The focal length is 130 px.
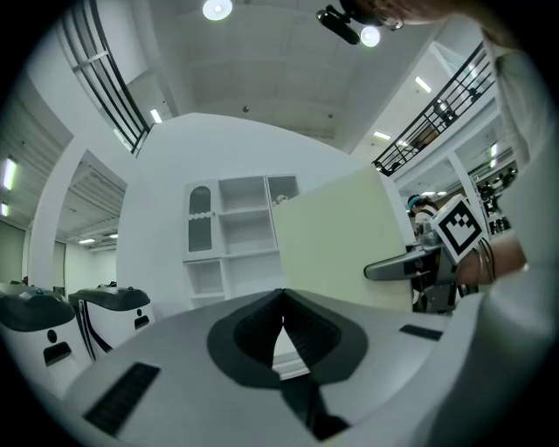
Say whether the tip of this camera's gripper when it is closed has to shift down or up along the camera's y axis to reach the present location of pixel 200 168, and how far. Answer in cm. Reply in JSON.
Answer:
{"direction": "up", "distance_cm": 66.9}

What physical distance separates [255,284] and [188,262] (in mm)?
555

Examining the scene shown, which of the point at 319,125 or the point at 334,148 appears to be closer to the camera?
the point at 334,148

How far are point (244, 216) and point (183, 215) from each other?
47.4cm

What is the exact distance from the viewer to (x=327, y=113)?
372.7 cm

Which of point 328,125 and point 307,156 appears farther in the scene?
point 328,125

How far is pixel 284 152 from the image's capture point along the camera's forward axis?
151.4 cm

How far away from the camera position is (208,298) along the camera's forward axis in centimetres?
78.9

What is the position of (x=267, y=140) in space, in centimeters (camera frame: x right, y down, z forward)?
(-16.4, -109.2, 154.7)

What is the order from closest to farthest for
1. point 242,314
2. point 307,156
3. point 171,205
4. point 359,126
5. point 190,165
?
1. point 242,314
2. point 171,205
3. point 190,165
4. point 307,156
5. point 359,126

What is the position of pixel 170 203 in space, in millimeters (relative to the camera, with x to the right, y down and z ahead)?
(-1097, -199, 1092)

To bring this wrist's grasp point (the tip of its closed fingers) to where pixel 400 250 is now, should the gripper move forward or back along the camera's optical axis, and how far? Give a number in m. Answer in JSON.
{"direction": "forward", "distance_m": 0.057}

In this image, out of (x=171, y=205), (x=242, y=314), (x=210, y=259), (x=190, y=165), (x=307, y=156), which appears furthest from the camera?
(x=307, y=156)

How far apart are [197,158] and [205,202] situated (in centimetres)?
79.7

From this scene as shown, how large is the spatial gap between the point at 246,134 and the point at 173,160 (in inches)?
39.14

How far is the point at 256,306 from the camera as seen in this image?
0.08 metres

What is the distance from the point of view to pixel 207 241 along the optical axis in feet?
2.80

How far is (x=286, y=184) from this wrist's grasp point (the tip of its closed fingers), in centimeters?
116.5

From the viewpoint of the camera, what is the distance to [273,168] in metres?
1.40

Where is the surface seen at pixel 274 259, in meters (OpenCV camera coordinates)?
(-0.049, 0.318, 1.134)

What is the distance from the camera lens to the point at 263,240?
3.799 ft

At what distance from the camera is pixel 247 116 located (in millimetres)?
3546

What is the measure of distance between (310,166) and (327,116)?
4127 mm

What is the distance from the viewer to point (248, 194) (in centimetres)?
125.4

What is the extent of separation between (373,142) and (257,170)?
616.2 centimetres

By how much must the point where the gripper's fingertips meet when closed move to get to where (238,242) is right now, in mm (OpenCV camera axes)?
(-370, 110, 1009)

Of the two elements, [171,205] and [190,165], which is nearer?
[171,205]
